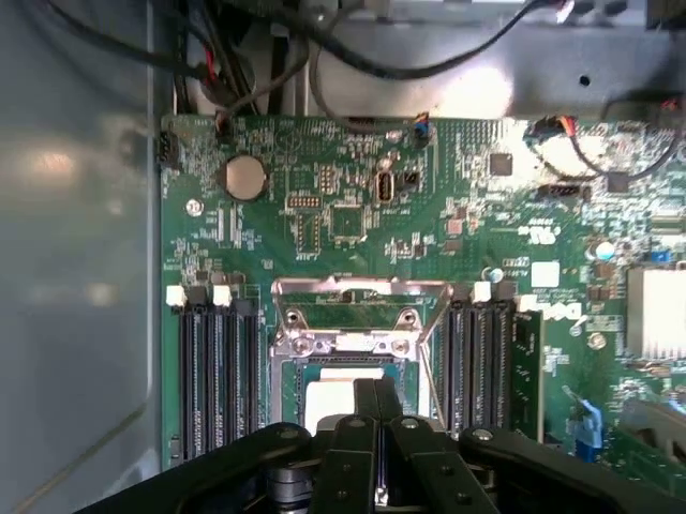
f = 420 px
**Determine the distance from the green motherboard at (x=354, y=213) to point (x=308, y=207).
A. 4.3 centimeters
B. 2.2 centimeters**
B

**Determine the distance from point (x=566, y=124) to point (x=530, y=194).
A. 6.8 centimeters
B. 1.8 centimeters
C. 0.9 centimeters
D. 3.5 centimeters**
D

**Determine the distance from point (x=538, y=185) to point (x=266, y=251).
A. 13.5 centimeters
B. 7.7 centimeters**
A

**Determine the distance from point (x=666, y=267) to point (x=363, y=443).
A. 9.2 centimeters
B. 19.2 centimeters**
B

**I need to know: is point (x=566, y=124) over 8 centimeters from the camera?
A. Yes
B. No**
A

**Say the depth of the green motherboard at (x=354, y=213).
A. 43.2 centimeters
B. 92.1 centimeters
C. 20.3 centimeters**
C

